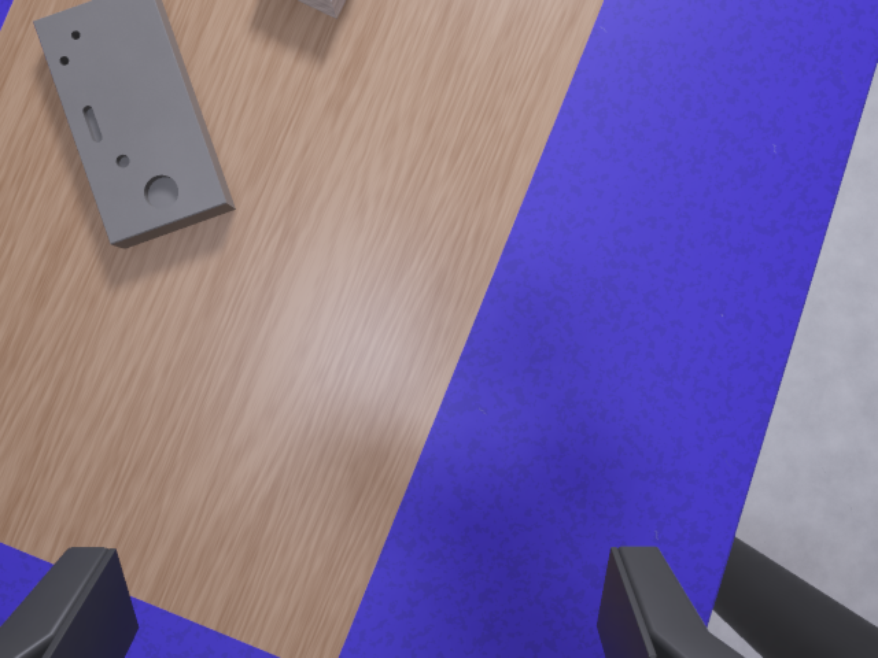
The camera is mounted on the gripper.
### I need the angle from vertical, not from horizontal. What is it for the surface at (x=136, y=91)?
roughly 90°

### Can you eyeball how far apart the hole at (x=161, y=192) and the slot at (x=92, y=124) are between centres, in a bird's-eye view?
roughly 46 millimetres

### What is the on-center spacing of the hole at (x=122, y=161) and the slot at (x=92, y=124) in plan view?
roughly 23 millimetres

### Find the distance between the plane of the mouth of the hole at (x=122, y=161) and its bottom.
roughly 3 millimetres

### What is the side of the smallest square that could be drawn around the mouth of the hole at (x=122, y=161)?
roughly 6 millimetres

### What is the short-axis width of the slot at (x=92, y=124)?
roughly 5 millimetres

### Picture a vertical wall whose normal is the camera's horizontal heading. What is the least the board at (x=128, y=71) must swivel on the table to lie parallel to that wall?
roughly 70°

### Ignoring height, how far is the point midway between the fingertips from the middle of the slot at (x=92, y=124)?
roughly 210 millimetres

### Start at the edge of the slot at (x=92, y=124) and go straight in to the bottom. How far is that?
roughly 3 millimetres

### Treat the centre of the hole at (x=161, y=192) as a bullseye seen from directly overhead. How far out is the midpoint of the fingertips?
roughly 164 millimetres

